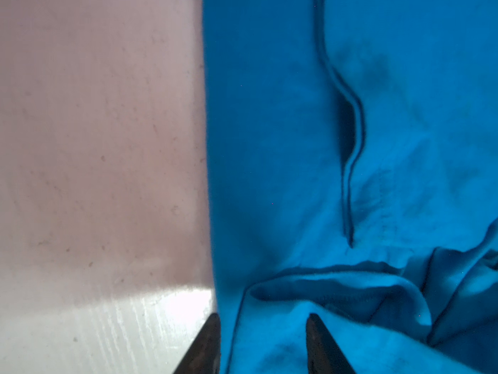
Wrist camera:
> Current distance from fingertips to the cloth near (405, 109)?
96 millimetres.
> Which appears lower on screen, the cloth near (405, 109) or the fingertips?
The fingertips.
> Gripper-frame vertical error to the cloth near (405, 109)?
Up: 74 millimetres.
